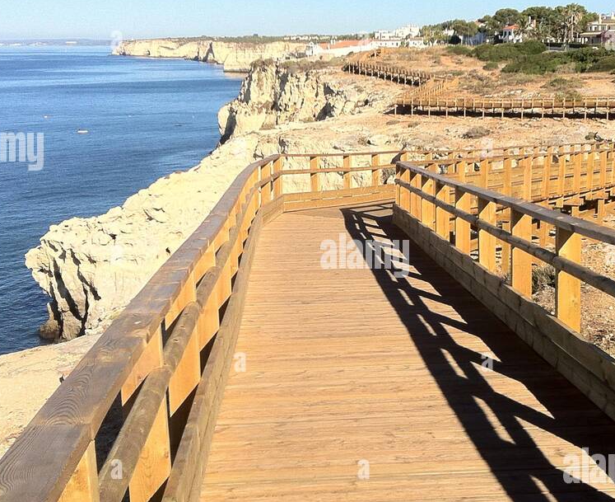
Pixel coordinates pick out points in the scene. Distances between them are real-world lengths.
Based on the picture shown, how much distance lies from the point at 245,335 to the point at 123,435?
5.55 metres

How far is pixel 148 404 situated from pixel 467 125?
1727 inches

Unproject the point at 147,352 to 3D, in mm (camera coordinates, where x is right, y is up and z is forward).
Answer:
(-629, -402, 3612)

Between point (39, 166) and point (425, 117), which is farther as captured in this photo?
point (39, 166)

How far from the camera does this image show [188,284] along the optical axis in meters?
4.93

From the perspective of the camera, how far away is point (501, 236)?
25.7 ft

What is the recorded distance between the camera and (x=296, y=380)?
689cm

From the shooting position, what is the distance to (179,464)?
3.93 m

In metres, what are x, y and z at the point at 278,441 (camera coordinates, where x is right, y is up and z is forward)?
(-0.18, -1.16, 5.52)

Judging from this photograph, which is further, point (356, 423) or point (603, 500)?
point (356, 423)

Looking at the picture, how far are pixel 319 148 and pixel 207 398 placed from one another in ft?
110

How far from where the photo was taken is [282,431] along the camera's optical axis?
5.71m

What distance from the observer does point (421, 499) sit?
4527 millimetres

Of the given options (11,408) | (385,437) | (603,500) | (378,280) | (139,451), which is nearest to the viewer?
(139,451)

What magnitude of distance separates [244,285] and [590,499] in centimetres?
560

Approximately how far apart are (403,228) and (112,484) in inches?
515

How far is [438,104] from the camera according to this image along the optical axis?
167ft

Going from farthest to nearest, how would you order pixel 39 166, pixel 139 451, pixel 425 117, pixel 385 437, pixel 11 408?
pixel 39 166, pixel 425 117, pixel 11 408, pixel 385 437, pixel 139 451

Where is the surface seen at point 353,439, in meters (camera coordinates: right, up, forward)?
(0.28, -1.15, 5.49)

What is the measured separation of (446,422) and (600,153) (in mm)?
20352

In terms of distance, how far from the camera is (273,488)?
15.6ft

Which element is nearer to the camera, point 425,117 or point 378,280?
point 378,280

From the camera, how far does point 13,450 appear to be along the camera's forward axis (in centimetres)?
207
